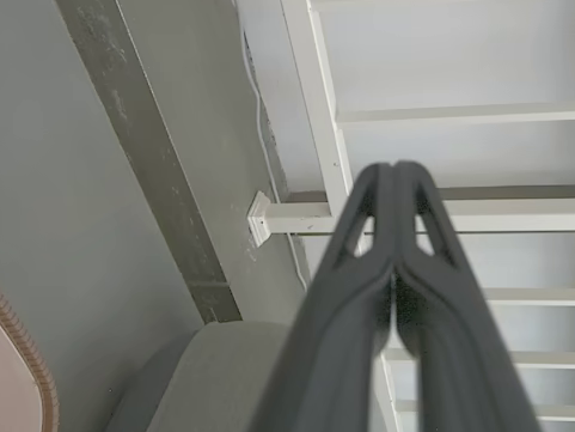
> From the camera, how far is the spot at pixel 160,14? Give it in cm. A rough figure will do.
76 centimeters
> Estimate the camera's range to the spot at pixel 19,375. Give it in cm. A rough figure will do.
50 centimeters
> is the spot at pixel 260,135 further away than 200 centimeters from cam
No
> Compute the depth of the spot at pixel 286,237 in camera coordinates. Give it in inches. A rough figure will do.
47 inches
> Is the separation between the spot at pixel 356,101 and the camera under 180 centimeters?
Yes
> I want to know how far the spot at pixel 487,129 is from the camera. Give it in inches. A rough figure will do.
42 inches
